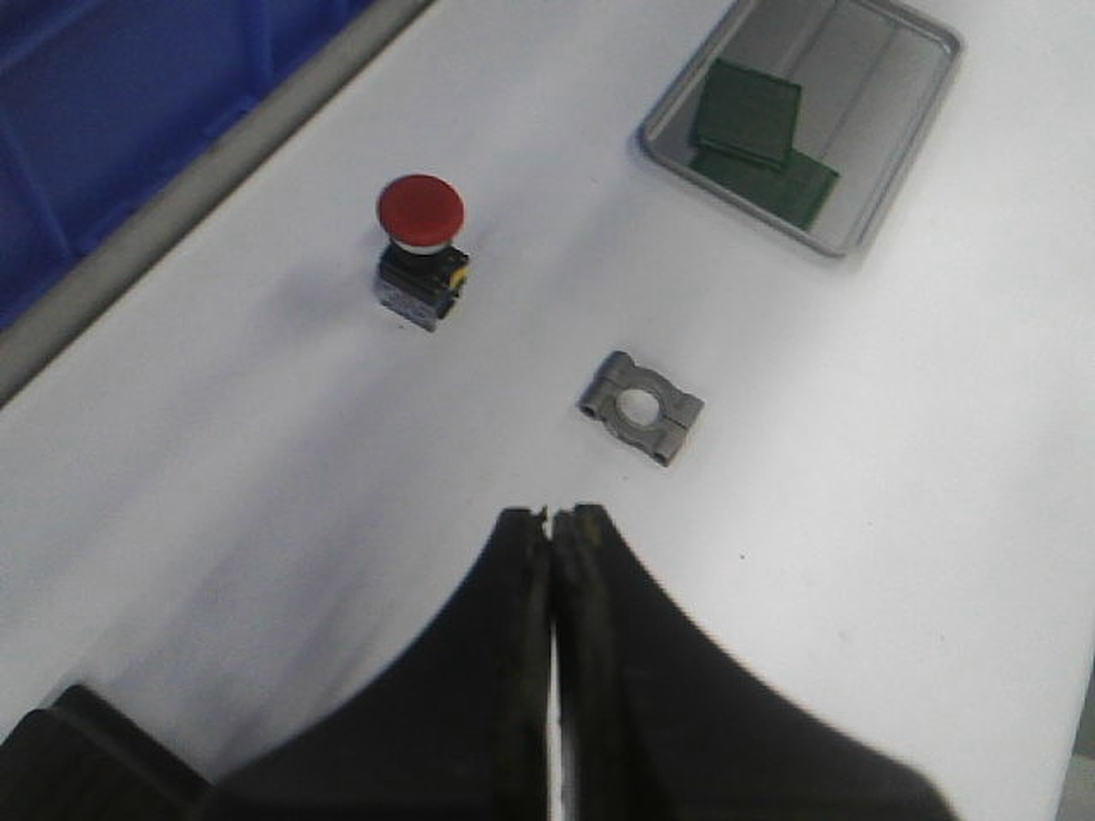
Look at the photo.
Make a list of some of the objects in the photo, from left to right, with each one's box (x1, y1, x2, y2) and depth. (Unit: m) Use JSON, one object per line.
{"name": "black plastic part", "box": [0, 686, 209, 821], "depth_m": 0.291}
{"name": "blue bin", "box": [0, 0, 370, 328], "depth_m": 0.319}
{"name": "red push button", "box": [376, 174, 464, 248], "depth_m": 0.351}
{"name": "gray metal bracket", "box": [578, 351, 703, 465], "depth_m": 0.412}
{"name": "gray tray", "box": [640, 0, 962, 257], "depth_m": 0.544}
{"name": "green block", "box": [691, 149, 838, 231], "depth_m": 0.490}
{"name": "green block", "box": [695, 60, 801, 169], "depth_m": 0.502}

